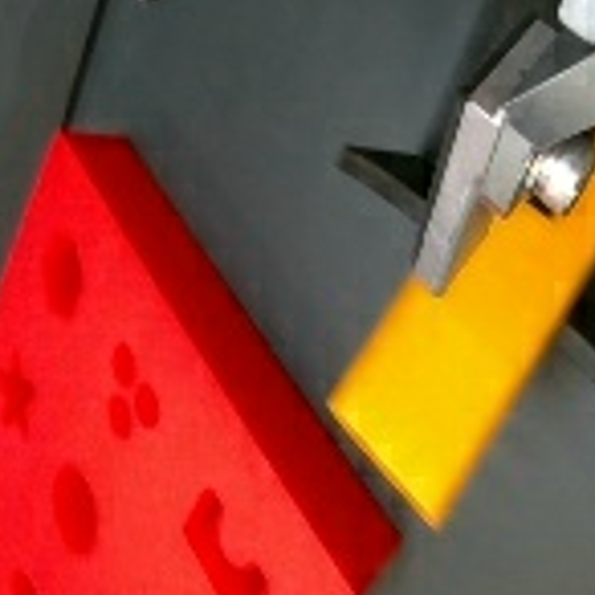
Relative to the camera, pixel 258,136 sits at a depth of 32.4 cm.
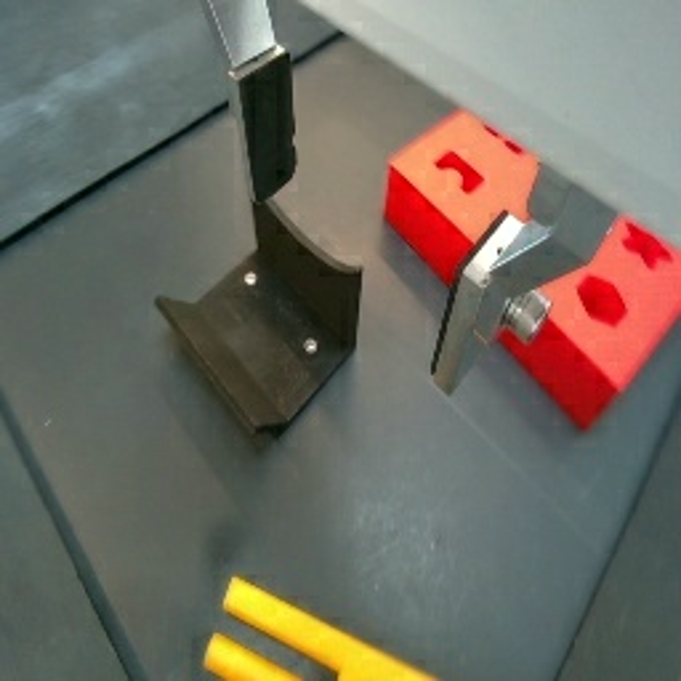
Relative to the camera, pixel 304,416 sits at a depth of 31.9 cm.
